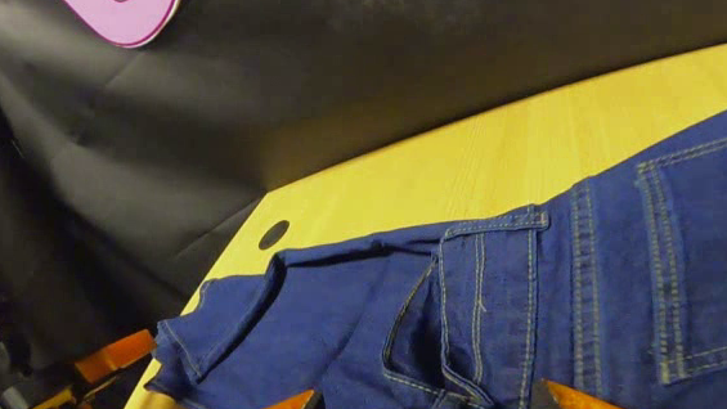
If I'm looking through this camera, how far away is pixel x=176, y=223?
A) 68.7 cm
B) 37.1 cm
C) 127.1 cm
A
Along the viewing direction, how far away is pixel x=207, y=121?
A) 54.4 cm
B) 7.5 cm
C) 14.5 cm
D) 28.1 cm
A
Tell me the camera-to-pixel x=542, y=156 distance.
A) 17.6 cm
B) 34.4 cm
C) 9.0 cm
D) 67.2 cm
B
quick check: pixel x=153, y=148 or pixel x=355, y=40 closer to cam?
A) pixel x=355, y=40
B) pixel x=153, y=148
A
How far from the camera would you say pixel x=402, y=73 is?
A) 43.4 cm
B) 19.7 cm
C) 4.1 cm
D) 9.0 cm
A
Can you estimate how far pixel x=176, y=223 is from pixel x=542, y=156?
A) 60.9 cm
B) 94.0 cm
A
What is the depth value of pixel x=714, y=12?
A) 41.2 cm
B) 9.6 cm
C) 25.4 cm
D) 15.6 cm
C
